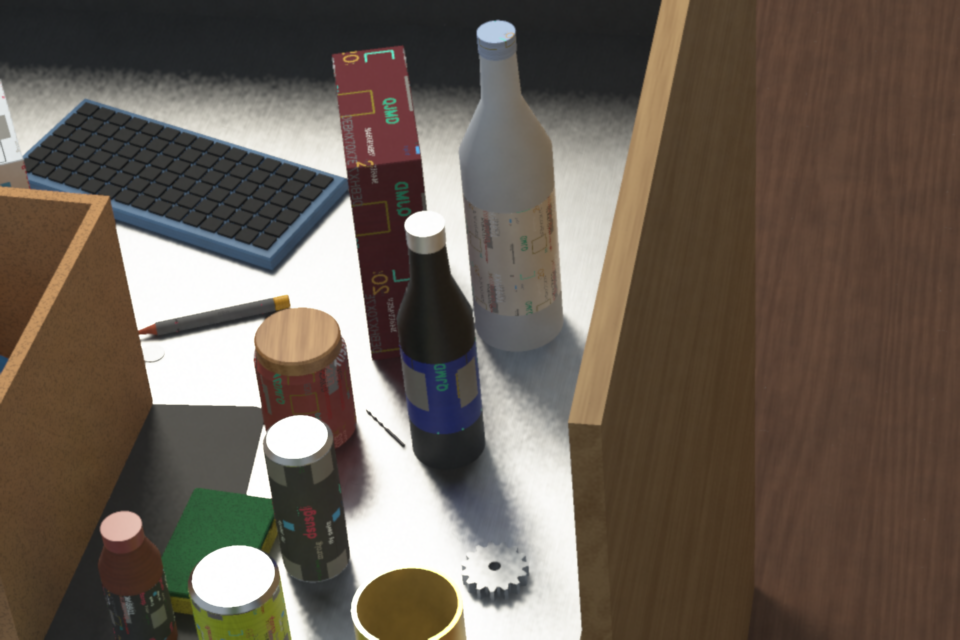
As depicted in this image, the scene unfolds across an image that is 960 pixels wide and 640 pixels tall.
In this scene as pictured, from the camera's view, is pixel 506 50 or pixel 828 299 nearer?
pixel 506 50

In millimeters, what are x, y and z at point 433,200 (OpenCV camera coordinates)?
(-42, -109, 2280)

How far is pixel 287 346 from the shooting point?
6.514 feet

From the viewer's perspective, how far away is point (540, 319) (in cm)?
210.1

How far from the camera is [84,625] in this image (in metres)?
1.914

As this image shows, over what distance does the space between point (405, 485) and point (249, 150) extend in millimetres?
463

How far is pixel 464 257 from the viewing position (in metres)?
2.216

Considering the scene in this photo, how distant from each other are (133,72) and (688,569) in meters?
0.769

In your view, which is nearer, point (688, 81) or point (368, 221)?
point (688, 81)

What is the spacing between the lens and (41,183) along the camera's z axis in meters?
2.317

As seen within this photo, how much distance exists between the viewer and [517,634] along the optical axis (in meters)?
1.880

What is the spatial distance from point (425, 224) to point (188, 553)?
315mm

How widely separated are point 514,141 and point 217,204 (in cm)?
39.0

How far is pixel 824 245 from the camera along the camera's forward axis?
11.263 ft

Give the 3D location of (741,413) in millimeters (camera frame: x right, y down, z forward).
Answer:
(270, 97, 2590)

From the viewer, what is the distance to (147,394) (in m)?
2.083

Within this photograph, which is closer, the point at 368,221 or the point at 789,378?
the point at 368,221
